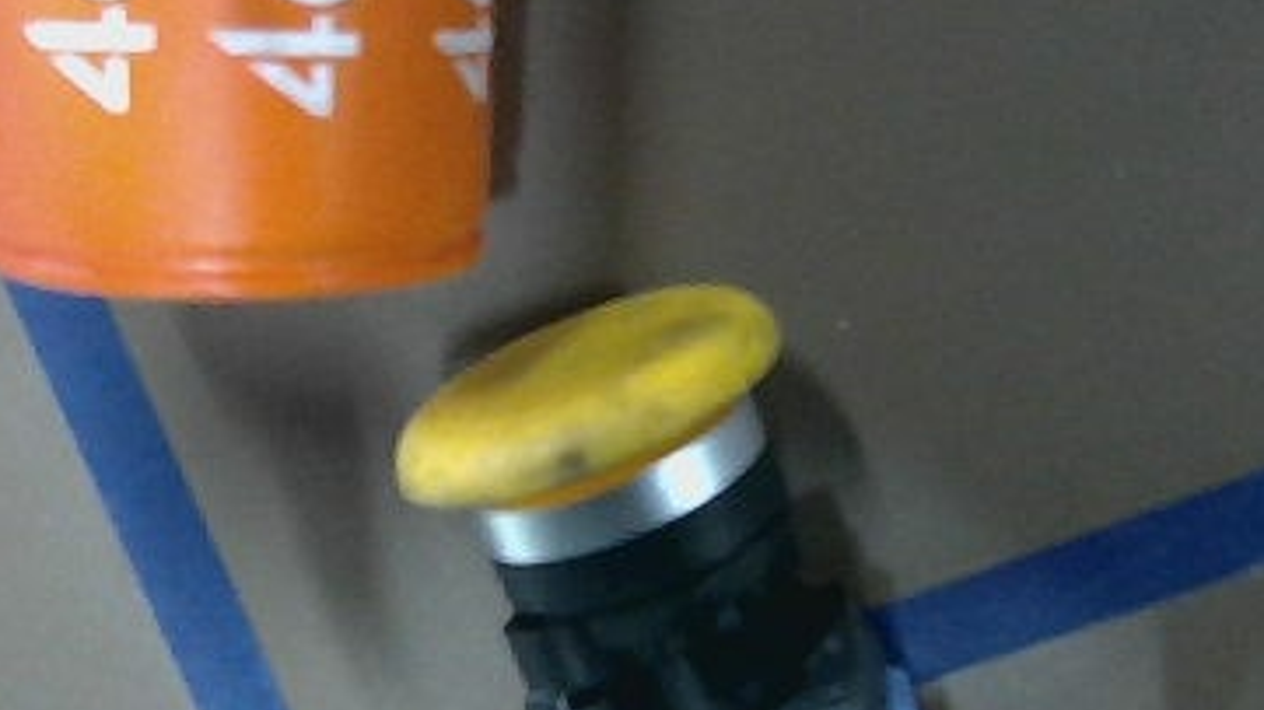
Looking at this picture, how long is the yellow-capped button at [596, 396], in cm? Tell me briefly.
Estimated 3.8 centimeters.
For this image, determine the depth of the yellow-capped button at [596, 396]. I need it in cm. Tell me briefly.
Close to 14.2 centimeters.
